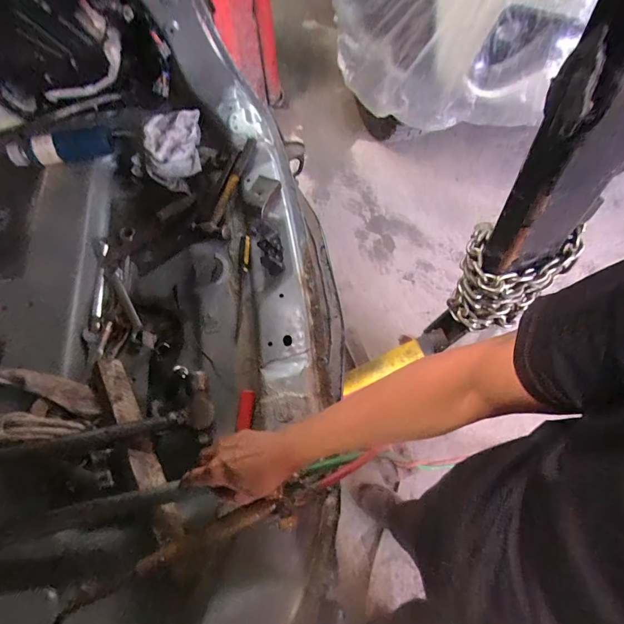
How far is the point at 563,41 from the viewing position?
48.90 inches

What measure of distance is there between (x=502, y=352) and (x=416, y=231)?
1.58 meters

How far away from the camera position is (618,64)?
31.9 centimetres

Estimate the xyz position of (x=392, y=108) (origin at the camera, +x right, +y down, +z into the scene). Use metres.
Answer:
(0.345, -0.876, 1.537)

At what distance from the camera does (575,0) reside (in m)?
1.17

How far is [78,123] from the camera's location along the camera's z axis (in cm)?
97.8

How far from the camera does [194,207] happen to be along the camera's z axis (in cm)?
81.0

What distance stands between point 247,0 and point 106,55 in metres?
1.07

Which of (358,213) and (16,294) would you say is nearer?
(16,294)

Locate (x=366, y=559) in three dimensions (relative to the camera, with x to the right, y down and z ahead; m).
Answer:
(0.172, 0.785, 1.134)

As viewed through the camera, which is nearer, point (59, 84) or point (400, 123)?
point (59, 84)

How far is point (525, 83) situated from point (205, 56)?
44.57 inches

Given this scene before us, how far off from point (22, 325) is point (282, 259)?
1.796 ft

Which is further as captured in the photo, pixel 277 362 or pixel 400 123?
pixel 400 123

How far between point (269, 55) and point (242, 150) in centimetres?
141.9

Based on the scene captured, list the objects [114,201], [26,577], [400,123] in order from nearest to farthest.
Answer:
[26,577]
[114,201]
[400,123]

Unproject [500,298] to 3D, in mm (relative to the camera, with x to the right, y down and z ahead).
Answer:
(360, -25, 684)

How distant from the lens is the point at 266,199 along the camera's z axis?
72.8 cm

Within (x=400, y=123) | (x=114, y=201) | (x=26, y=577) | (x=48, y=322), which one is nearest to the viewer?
(x=26, y=577)

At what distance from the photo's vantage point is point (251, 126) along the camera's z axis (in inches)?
33.13

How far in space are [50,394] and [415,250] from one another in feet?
4.80

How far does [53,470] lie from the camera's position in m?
0.55

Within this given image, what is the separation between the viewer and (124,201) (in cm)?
85.8
